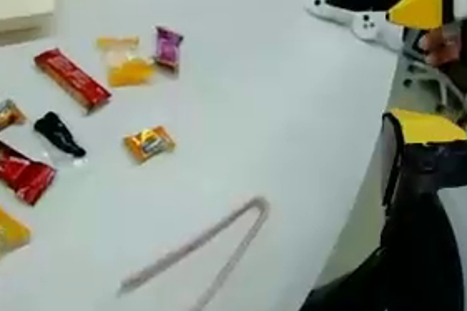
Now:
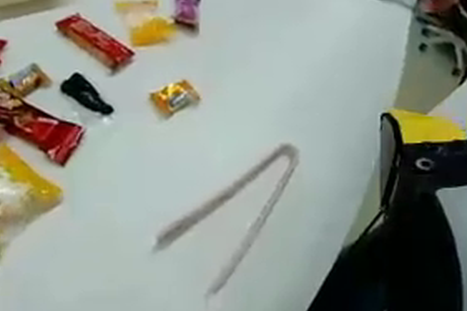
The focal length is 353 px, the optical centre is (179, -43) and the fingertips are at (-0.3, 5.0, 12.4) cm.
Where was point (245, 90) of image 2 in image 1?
[221, 138]
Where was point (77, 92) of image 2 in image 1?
[50, 132]
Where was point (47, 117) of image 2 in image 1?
[19, 156]
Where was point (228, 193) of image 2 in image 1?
[196, 243]
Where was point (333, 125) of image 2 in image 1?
[308, 177]
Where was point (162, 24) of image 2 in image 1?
[141, 64]
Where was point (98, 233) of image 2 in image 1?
[65, 274]
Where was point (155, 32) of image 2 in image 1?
[134, 73]
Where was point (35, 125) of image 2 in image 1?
[7, 164]
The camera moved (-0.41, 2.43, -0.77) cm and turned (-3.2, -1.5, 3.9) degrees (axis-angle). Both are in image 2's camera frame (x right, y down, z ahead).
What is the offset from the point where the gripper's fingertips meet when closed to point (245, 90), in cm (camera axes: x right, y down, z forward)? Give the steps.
In image 1: (221, 138)
Lens distortion: too large to triangulate
Estimated depth ~ 32.8 cm
Right of the camera ~ 6.5 cm
Down from the camera ~ 13.2 cm
From the fingertips = (right, down, depth) - fingertips = (6.5, 13.2, 32.8) - (-0.3, 5.0, 12.4) = (6.8, 8.2, 20.4) cm
Between the fingers? no
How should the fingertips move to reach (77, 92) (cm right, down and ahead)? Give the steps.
In image 1: (50, 132)
Lens distortion: too large to triangulate
Estimated depth ~ 26.6 cm
Right of the camera ~ -8.4 cm
Down from the camera ~ 11.1 cm
From the fingertips = (right, down, depth) - fingertips = (-8.4, 11.1, 26.6) - (-0.3, 5.0, 12.4) = (-8.1, 6.1, 14.2) cm
Between the fingers? no
